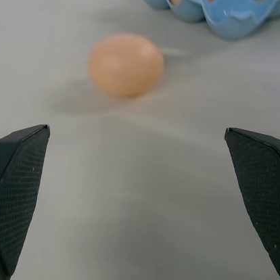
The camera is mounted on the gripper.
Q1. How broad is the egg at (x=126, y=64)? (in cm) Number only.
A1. 5

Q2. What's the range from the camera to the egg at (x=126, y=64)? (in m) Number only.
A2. 0.16

